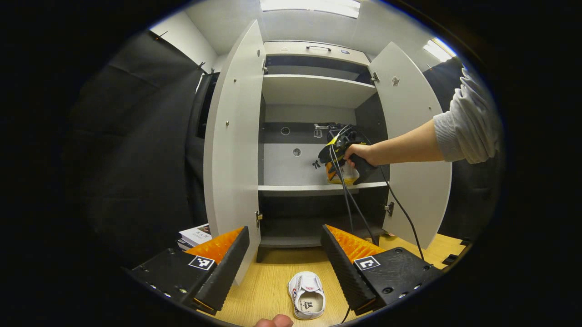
Tell me the depth offset from the shoe cabinet located at (313, 91) to the spot at pixel (310, 175). 107 mm
Tell me the depth offset from the spot at pixel (212, 187) to the spot at pixel (344, 200). 483 mm
Tell me the depth offset from the spot at pixel (355, 263) to the spot at pixel (385, 213). 348 mm
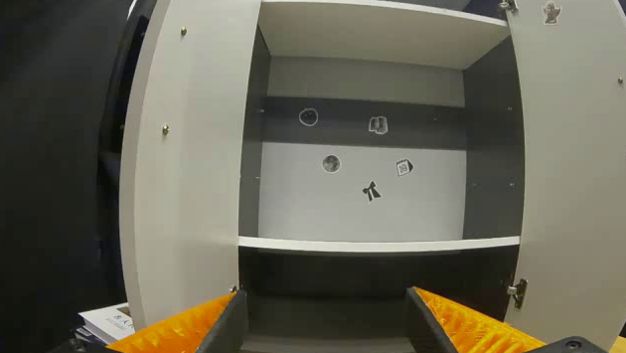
Tell me the depth offset from the spot at pixel (154, 160) to the spot at pixel (211, 172). 126 mm
Tell me the depth offset from the spot at pixel (220, 311) to the spot at pixel (210, 95). 188 mm
Tell me the depth offset from the spot at pixel (553, 140) to the spot at pixel (311, 182). 306 mm
